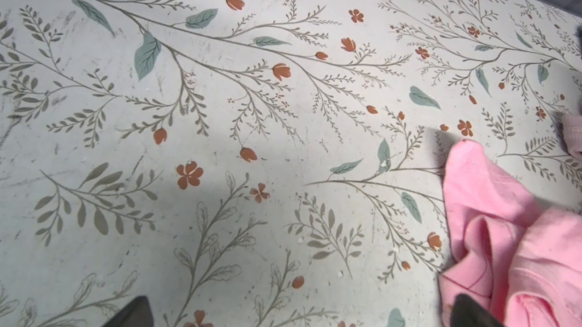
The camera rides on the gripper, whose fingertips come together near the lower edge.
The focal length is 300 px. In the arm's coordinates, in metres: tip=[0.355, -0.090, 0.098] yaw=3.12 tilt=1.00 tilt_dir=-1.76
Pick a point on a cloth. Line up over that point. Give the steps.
Cloth: pixel (581, 288)
Going straight down, the gripper lands at: (257, 318)
Offset right in the image: about 0.211 m
Offset up in the image: about 0.015 m
Image right, in the arm's axes = (cos(yaw), sin(yaw)) = (cos(3.12), sin(3.12)) = (-1.000, 0.022)
Image up, in the arm's axes = (-sin(yaw), cos(yaw)) = (-0.022, -1.000)
Move = offset right * image right + offset up * image up = 0.211 * (-1.000, 0.022) + 0.015 * (-0.022, -1.000) = (-0.211, -0.010) m
New position = tip + move = (0.355, -0.090) + (-0.211, -0.010) = (0.144, -0.100) m
Length of the move = sqrt((-0.211)^2 + (-0.010)^2) = 0.211 m
Lined up already (within 0.02 m)? 0.211 >= 0.02, so no
